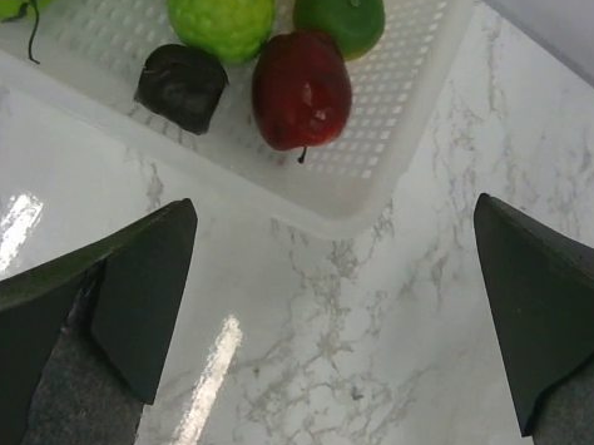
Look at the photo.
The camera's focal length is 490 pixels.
- Suppose a toy car drives from the black fake fruit @ column 184, row 79 straight to the photo's right side. Does it have to cross the middle of the photo?
- yes
- If this image were mirrored left-to-right, would the black fake fruit @ column 184, row 79 then be to the right or left of the dark red fruit @ column 301, row 82?
- right
